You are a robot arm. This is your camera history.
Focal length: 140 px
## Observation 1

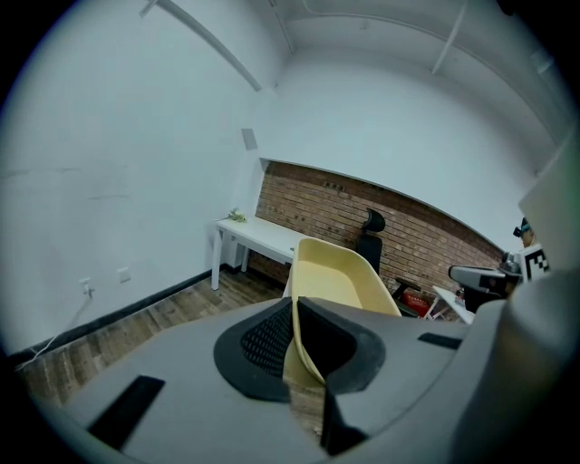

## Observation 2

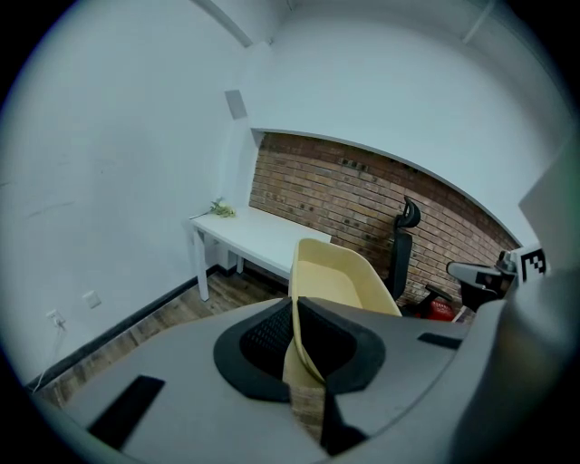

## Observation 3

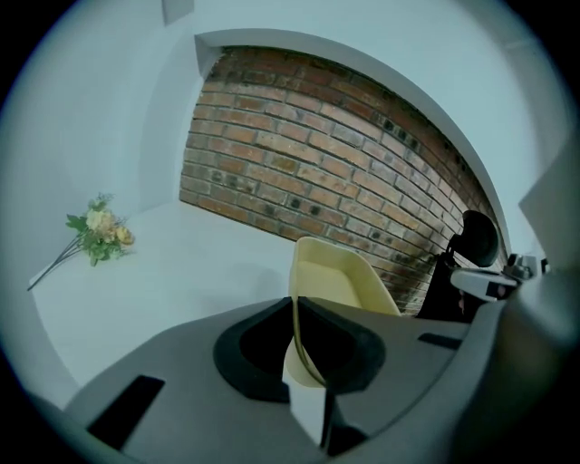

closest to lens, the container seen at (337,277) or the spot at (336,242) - The container seen at (337,277)
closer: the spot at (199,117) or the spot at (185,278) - The spot at (185,278)
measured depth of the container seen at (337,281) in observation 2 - 7.2 inches
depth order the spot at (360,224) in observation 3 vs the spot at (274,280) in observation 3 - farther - The spot at (360,224) in observation 3
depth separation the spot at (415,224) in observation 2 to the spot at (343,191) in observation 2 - 10.1 inches
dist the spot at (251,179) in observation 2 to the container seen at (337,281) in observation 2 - 46.9 inches
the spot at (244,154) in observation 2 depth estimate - 38.4 inches
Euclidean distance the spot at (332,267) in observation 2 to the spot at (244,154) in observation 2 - 43.7 inches
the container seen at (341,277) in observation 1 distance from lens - 7.4 inches
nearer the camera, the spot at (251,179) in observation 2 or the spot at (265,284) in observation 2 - The spot at (251,179) in observation 2
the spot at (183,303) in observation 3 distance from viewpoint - 7.7 inches
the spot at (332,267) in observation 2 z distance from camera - 7.8 inches
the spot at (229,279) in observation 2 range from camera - 51.8 inches
